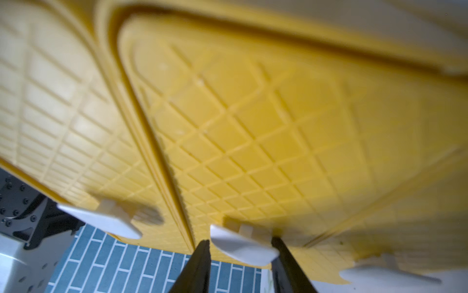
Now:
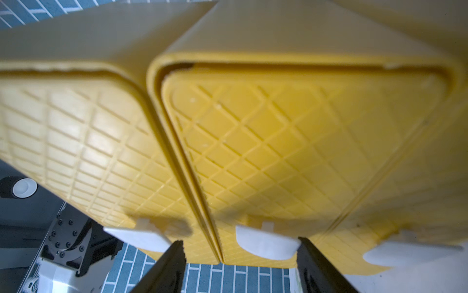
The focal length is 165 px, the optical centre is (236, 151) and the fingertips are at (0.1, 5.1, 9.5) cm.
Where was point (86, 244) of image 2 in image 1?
[39, 214]
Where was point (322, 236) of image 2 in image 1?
[302, 248]
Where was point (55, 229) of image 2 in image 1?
[2, 193]
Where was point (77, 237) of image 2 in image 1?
[28, 205]
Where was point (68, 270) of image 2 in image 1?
[14, 241]
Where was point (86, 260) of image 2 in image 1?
[38, 232]
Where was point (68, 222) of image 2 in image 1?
[19, 187]
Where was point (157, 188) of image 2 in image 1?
[123, 170]
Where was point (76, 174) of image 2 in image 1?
[19, 138]
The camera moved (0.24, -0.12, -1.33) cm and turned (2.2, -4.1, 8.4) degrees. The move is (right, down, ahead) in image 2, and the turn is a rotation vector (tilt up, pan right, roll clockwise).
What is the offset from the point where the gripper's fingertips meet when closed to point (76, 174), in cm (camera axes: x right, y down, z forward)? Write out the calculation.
Same point in image 1: (19, 138)
Lens distortion: small
Corrected for the turn = (19, 138) rotated by (-2.2, 4.1, -8.4) degrees = (49, 174)
Shift in x = 49 - 76 = -27 px
Pixels from centre = 49 - 236 = -187 px
Depth = (focal length * move right - pixels from centre * move ahead) / shift = (165 * 0.24 - (-187) * (-1.33)) / (-27) = (39.6 - 248.71) / (-27) = -209.11 / (-27) = 7.7 cm
Right of the camera = (x - centre x) * depth / focal length = (76 - 236) * 7.7 / 165 = -7.5 cm
Down from the camera = (y - centre y) * depth / focal length = (174 - 151) * 7.7 / 165 = 1.1 cm
Offset = (right, down, depth) - fingertips = (-7.5, 1.1, 7.7) - (0.1, 5.1, 9.5) = (-7.6, -4.0, -1.8) cm
If I closed now, would that point be between the fingertips? no
